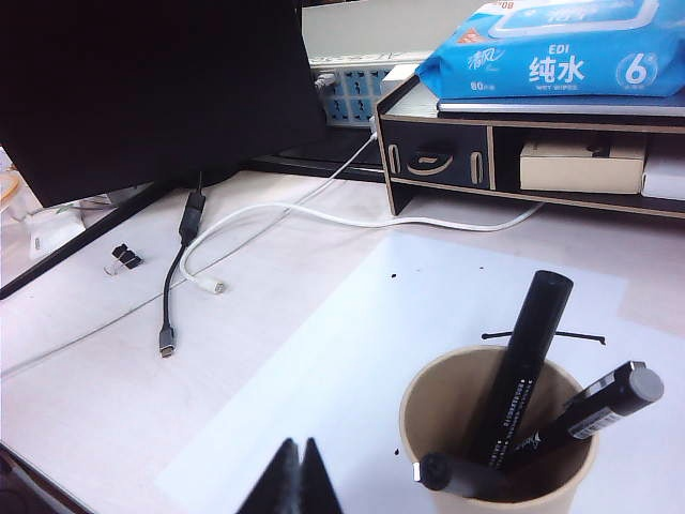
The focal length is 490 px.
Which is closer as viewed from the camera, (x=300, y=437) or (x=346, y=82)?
(x=300, y=437)

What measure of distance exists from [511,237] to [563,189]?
0.204 feet

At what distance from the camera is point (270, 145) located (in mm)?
581

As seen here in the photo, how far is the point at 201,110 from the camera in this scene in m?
0.548

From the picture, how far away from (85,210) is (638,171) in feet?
2.157

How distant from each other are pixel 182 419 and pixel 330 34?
0.564 metres

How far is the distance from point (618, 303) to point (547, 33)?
0.205 meters

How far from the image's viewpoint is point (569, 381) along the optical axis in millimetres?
200

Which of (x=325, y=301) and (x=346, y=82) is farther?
(x=346, y=82)

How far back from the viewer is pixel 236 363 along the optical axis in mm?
383

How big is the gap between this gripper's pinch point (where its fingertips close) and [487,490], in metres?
0.113

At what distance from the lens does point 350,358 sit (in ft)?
1.192

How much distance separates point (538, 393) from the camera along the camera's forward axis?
216 mm

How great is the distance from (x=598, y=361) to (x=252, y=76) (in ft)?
1.417

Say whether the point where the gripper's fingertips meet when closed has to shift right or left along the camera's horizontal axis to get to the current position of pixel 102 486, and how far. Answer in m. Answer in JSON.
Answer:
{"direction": "left", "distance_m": 0.151}

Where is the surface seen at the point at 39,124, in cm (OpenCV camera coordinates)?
(-34.3, -14.5, 54.2)

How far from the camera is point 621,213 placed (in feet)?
1.432

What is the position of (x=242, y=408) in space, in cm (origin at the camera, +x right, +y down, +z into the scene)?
(-7.5, 10.8, 34.5)

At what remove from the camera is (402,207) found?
51.7 centimetres

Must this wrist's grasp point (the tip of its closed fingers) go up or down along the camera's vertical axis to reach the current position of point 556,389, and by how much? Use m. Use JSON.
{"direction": "down", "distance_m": 0.019}

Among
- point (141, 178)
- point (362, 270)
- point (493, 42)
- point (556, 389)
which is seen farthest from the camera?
point (141, 178)

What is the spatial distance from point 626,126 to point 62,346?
19.65 inches

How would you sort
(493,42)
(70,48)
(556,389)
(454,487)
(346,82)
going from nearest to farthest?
(454,487), (556,389), (493,42), (70,48), (346,82)

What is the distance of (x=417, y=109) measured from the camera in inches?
17.21

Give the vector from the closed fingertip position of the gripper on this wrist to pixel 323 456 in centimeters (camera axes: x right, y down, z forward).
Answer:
(-0.7, 8.7, 20.6)

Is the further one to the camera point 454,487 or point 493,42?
point 493,42

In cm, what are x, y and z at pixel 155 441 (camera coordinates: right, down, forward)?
(-13.3, 12.9, 33.8)
